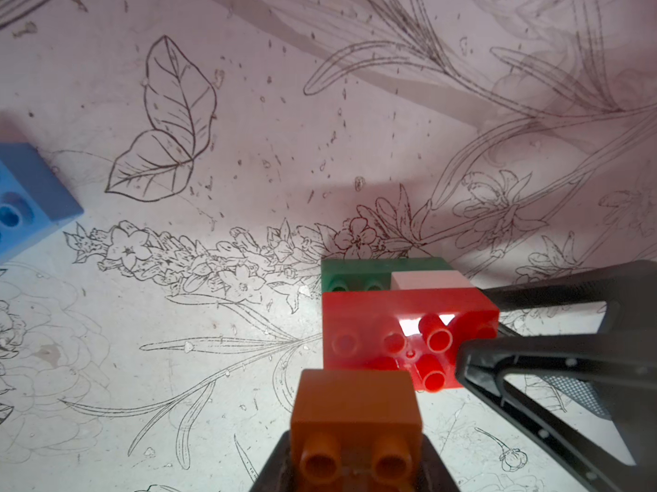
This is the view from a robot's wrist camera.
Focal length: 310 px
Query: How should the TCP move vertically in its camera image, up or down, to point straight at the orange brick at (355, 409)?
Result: up
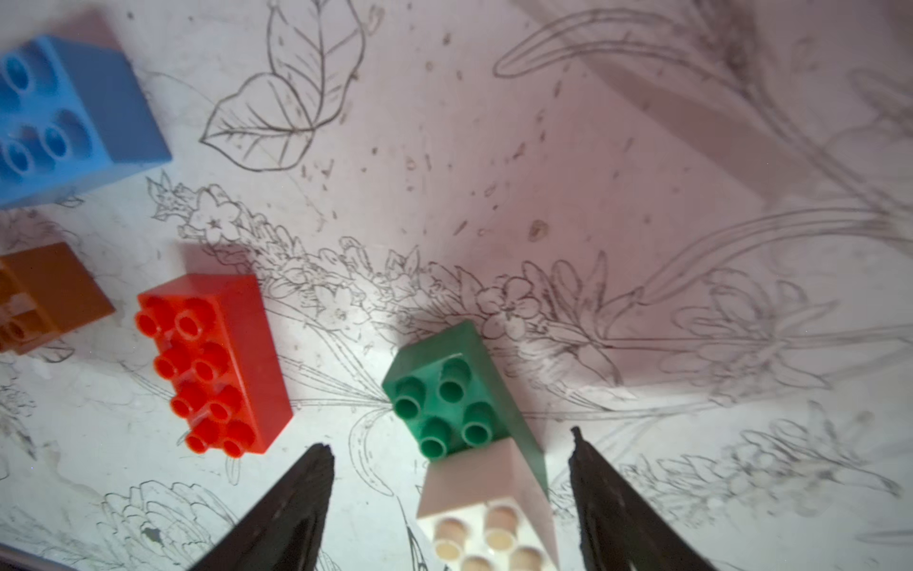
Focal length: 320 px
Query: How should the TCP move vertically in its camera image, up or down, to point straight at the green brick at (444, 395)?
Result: up
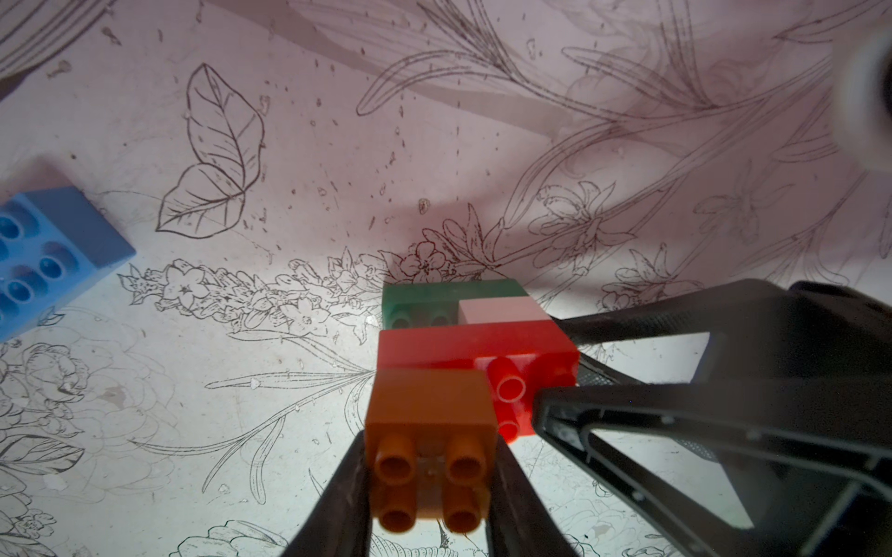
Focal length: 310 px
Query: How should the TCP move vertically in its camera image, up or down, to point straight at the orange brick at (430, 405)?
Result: up
